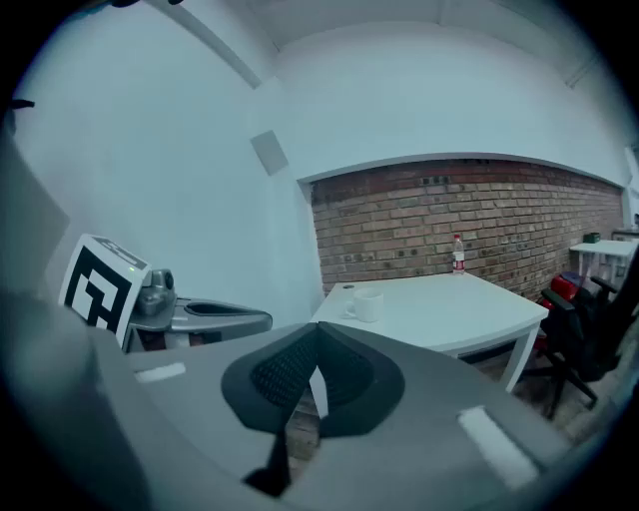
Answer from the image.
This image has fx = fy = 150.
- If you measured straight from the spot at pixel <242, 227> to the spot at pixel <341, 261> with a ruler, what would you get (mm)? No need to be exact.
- 615 mm.
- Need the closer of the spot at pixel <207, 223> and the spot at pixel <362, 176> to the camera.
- The spot at pixel <207, 223>.
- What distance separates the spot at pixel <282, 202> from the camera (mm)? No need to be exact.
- 827 mm.
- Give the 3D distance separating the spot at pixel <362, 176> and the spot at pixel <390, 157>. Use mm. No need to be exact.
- 219 mm.
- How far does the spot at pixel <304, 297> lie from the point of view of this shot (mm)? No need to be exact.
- 835 mm.
